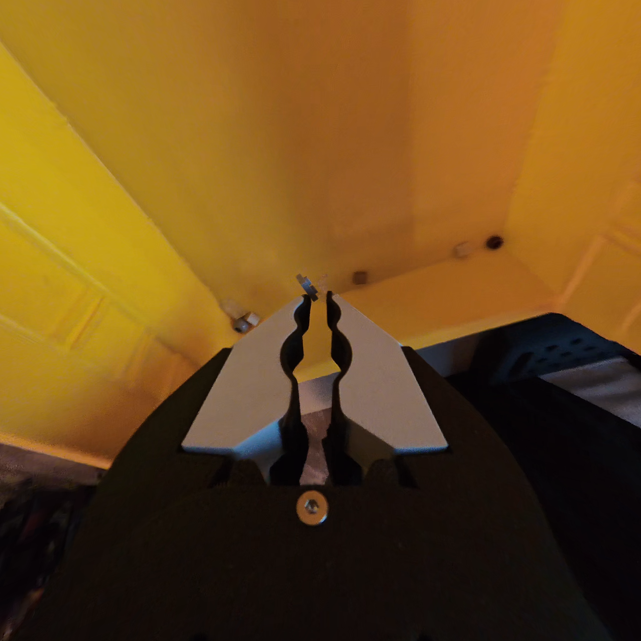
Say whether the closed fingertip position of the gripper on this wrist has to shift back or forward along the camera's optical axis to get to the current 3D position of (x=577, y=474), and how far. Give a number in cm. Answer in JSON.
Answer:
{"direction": "forward", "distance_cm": 8.3}

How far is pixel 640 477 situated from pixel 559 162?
27.9 cm

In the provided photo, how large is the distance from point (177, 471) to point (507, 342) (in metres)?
0.254

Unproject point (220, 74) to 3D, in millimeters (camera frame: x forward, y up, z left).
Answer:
(97, 89, 36)

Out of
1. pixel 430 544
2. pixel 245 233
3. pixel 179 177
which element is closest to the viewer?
pixel 430 544

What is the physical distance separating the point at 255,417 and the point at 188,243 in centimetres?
11.1

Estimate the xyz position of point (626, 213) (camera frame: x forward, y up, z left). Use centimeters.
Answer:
(10.1, 4.0, -11.5)

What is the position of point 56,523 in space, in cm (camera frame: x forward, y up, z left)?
(220.6, -166.4, 216.5)

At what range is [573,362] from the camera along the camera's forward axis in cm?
26.7

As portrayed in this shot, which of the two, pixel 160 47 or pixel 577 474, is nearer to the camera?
pixel 160 47

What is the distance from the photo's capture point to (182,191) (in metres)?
0.124

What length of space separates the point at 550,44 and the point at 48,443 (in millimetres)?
220

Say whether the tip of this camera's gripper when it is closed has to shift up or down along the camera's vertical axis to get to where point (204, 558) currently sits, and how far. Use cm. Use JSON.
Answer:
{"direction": "down", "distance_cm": 5.3}

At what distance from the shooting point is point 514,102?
116mm

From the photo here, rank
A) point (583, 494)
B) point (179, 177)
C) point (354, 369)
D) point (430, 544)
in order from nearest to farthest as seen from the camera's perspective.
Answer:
1. point (430, 544)
2. point (354, 369)
3. point (179, 177)
4. point (583, 494)

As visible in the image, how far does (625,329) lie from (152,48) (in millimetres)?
214

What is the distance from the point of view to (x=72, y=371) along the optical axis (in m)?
0.086

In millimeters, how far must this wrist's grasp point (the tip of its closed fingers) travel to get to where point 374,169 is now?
68

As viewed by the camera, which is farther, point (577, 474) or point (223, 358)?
point (577, 474)

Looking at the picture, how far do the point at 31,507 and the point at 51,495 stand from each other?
129 mm

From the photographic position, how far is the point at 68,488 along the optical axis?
7.676ft

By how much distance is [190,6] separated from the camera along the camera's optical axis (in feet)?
0.279

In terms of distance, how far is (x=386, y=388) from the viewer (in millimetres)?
79

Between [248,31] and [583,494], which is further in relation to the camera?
[583,494]

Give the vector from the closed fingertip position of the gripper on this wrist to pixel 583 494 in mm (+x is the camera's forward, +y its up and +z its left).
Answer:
(75, -162, -223)

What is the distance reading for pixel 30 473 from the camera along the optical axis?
6.662 feet

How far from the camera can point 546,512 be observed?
0.230 m
